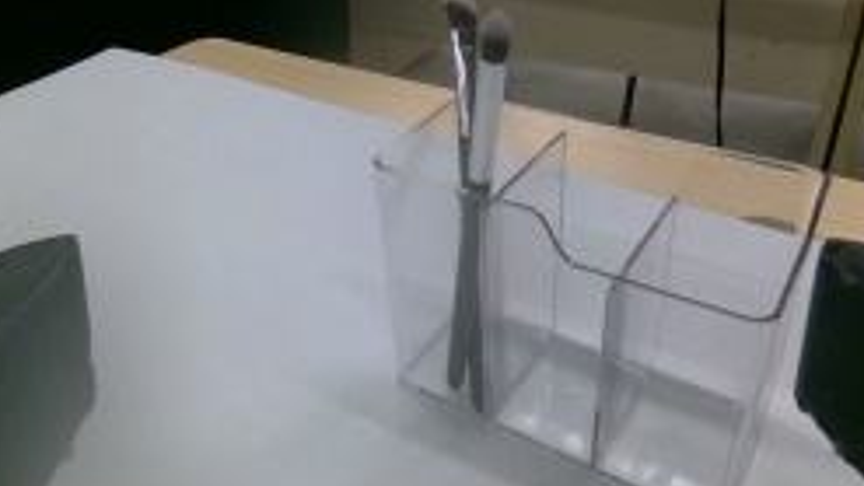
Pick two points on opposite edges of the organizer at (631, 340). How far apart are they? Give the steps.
Physical size ≈ 12.4 cm
Edges: (385, 244), (776, 350)
Size in the image = √((776 − 385)² + (350 − 244)²) = 405 px
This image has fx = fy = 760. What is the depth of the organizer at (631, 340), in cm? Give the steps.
Distance from the camera = focal length × physical size / size in the image = 760 × 12.4 / 405 = 23.3 cm
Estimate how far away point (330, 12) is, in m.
1.47
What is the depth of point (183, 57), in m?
0.70
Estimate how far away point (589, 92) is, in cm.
203.2
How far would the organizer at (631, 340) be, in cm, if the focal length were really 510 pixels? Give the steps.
Distance from the camera = focal length × physical size / size in the image = 510 × 12.4 / 405 = 15.6 cm
